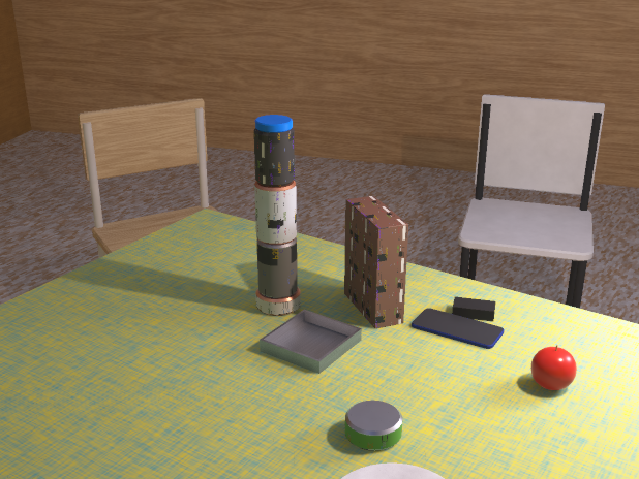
300 centimeters — is the tray at (310, 341) closer than that to the camera? Return a boolean. true
85 centimeters — is the surface at (387, 470) closer than that to the camera? Return a boolean. false
100 centimeters — is the box at (375, 260) closer than that to the camera? Return a boolean. false
300 centimeters — is the can at (277, 269) closer than that to the camera? Return a boolean. true
100 centimeters — is the surface at (288, 200) closer than that to the camera? Return a boolean. false
87 centimeters — is the surface at (425, 282) closer than that to the camera? Return a boolean. false
